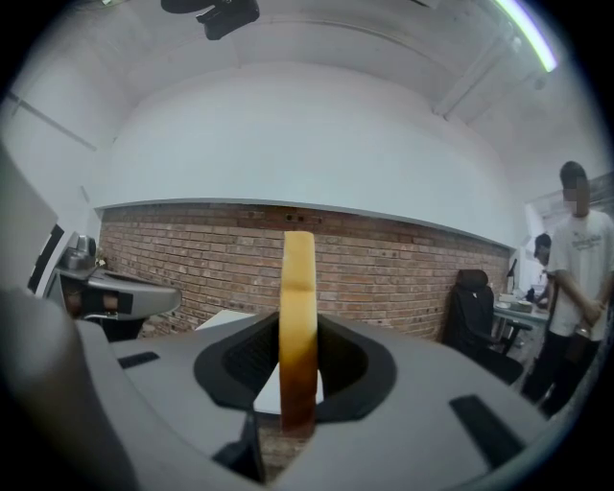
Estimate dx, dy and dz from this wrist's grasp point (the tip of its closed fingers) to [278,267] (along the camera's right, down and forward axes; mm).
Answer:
(-137, 79, 734)

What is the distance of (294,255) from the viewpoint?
103mm

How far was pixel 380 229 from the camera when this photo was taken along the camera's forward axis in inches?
34.48

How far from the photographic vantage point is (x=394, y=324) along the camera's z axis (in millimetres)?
829

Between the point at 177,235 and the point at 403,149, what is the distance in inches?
66.98

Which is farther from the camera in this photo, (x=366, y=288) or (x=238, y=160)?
(x=366, y=288)

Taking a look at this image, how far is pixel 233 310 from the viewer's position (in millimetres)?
808

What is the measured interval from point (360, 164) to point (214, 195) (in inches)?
33.91

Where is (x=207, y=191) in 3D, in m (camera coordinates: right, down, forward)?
(-0.545, -0.306, 0.714)

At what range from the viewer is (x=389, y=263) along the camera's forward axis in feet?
2.828

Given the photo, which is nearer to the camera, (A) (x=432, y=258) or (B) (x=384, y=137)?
(B) (x=384, y=137)

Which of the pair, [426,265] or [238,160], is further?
[426,265]

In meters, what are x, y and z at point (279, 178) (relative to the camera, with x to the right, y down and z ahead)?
(-0.127, -0.356, 0.737)

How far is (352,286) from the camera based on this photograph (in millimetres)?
844

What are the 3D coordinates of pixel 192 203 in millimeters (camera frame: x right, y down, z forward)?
(-769, -285, 845)

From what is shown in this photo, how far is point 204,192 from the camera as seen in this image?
0.713 metres

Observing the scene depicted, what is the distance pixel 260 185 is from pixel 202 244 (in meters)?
0.535

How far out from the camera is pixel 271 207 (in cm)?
86.3

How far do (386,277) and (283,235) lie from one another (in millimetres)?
709

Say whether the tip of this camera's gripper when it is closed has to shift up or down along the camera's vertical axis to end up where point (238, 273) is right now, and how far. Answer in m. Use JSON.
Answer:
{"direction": "down", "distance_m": 0.124}

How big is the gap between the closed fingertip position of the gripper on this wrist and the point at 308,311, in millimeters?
21

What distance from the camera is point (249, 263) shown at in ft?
2.744

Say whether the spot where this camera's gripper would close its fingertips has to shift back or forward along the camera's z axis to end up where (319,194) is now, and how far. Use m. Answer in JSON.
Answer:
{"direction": "forward", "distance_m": 0.635}

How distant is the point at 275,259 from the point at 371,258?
594 millimetres
